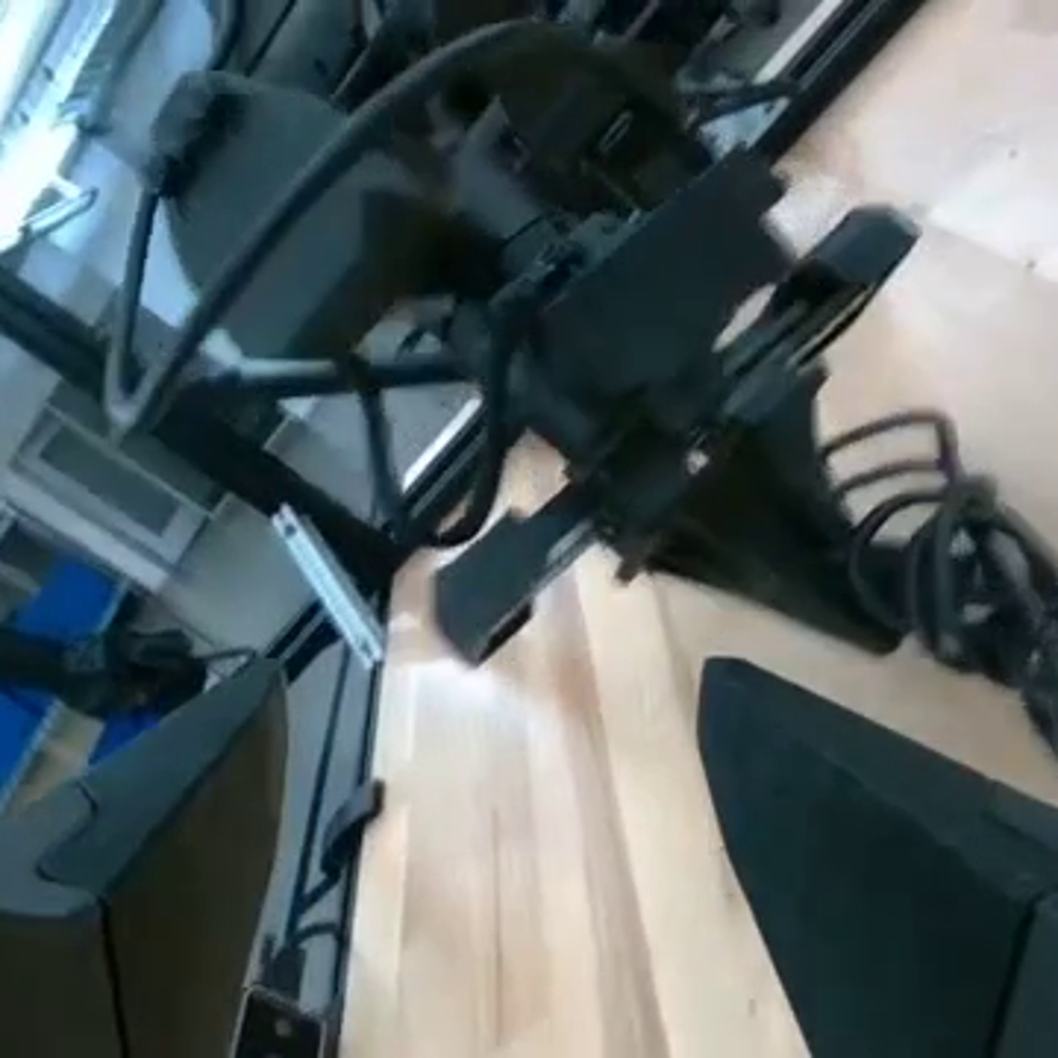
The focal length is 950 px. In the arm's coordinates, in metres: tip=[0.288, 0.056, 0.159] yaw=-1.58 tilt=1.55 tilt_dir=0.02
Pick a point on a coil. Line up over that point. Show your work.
Coil: pixel (1041, 621)
Spot straight below the gripper: right of the image
Error right in the image ≈ 0.049 m (as if seen from straight overhead; perspective puts the point's pixel left of the landing spot)
Error up in the image ≈ 0.113 m
Image right, in the arm's axes = (cos(yaw), sin(yaw)) = (cos(-1.58), sin(-1.58)) = (-0.009, -1.000)
Image up, in the arm's axes = (-sin(yaw), cos(yaw)) = (1.000, -0.009)
Move = error right × image right + error up × image up = 0.049 × (-0.009, -1.000) + 0.113 × (1.000, -0.009) = (0.113, -0.050) m
Goal = tip + move = (0.288, 0.056) + (0.113, -0.050) = (0.401, 0.006) m
Length of the move = √(0.113² + (-0.050)²) = 0.124 m
Lined up before moving (within 0.02 m)? 0.124 ≥ 0.02, so no
